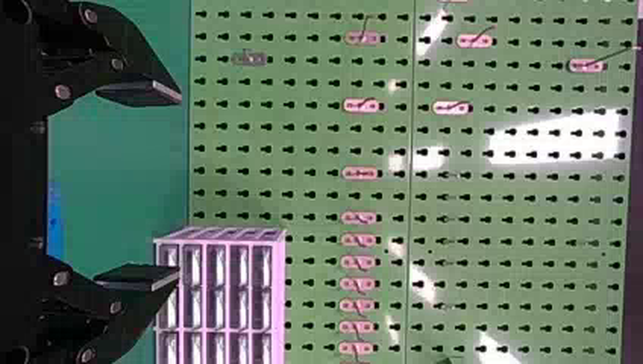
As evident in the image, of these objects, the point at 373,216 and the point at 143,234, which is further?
the point at 373,216

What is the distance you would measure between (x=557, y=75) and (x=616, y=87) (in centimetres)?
13.5

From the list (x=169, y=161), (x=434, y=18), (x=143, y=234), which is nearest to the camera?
(x=143, y=234)

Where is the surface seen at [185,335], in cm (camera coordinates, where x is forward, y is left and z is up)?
(58.8, 24.4, -27.5)

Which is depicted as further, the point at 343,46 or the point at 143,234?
the point at 343,46

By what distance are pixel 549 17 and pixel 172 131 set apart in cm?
84.8

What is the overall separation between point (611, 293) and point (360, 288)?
22.57 inches

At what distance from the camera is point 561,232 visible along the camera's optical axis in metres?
0.735

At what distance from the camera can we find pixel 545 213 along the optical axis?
73.3 centimetres

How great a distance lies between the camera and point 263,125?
72.5cm

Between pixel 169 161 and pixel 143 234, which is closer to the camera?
pixel 143 234

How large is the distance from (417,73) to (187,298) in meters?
0.655

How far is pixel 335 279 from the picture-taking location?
2.412ft

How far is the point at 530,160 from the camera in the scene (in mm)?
729

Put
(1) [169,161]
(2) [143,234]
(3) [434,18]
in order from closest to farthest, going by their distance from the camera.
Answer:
(2) [143,234], (1) [169,161], (3) [434,18]

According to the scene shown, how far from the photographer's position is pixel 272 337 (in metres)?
0.593

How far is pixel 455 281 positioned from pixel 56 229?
0.730 metres

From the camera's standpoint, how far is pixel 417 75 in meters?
0.723

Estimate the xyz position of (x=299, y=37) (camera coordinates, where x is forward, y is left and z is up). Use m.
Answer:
(0.721, 0.047, 0.325)

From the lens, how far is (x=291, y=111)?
72.5 centimetres

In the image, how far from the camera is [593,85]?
725 millimetres

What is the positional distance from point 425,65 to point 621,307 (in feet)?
2.324

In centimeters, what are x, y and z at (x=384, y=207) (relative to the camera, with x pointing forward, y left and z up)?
(73.2, -14.3, -5.1)
